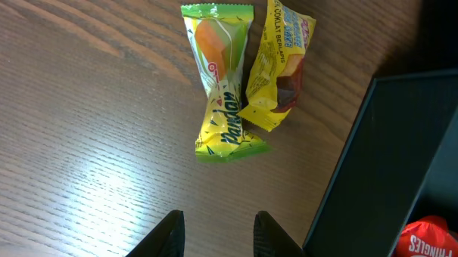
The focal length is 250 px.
Scanning the camera image from right to left, does the yellow packet at pixel (273,89) show up earlier than the gripper? -> Yes
If you push the yellow packet at pixel (273,89) sideways from its left side, as seen from the camera, does it move toward the gripper or away from the gripper? -> Away from the gripper
